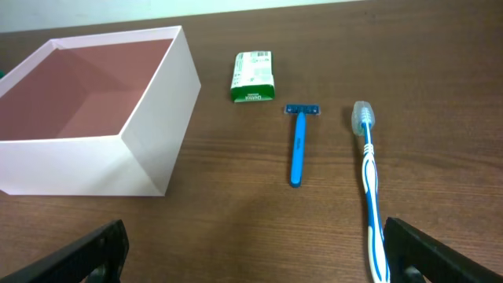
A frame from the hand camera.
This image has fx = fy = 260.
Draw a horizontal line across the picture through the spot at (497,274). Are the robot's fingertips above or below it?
above
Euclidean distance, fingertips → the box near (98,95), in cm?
around 41.0 centimeters
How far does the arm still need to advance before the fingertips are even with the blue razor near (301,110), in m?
around 0.226 meters
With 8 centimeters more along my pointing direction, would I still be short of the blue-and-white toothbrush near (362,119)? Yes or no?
yes
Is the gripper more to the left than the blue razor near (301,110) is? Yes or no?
yes
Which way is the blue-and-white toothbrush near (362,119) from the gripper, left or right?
right
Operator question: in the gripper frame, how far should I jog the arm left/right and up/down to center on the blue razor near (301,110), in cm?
right: 6.2 centimeters and down: 2.4 centimeters
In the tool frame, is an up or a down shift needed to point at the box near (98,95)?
down
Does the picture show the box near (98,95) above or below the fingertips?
above
